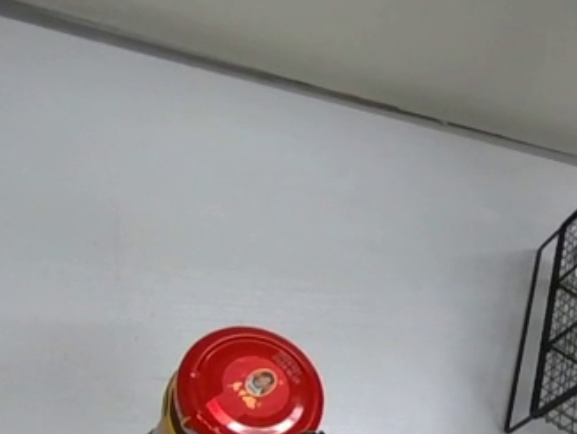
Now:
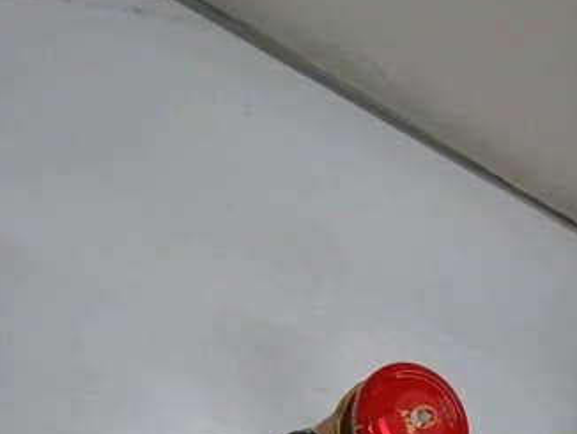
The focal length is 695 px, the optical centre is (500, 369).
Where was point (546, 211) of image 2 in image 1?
[364, 106]
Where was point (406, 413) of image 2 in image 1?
[239, 385]
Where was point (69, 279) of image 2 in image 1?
out of view
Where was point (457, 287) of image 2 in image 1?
[287, 219]
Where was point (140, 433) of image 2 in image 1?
out of view
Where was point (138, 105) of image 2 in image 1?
out of view
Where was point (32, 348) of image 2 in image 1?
out of view
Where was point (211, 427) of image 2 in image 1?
out of view
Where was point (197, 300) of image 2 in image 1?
out of view
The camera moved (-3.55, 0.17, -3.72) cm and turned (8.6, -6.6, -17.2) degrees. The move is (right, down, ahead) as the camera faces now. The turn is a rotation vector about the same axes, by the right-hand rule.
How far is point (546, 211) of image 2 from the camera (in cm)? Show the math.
Match in image 1: (364, 106)
Lens distortion: small
With the camera's turn undone = (364, 106) rotated by (-8.6, 6.6, 17.2) degrees = (513, 205)
Disparity in x = 513 - 546 = -33 px
Pixels from centre = 513 - 500 = 13 px
Depth = (focal length * move right - pixels from centre * move ahead) / disparity = (695 * (-3.55) - 13 * (-3.72)) / (-33) = (-2467.25 - (-48.36)) / (-33) = -2418.89 / (-33) = 73.3 cm
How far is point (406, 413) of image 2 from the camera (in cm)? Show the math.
Match in image 1: (239, 385)
Lens distortion: small
With the camera's turn undone = (239, 385) rotated by (-8.6, 6.6, 17.2) degrees = (316, 422)
Disparity in x = 316 - 406 = -90 px
Pixels from centre = 316 - 500 = -184 px
Depth = (focal length * move right - pixels from centre * move ahead) / disparity = (695 * (-3.55) - (-184) * (-3.72)) / (-90) = (-2467.25 - 684.48) / (-90) = -3151.73 / (-90) = 35.0 cm
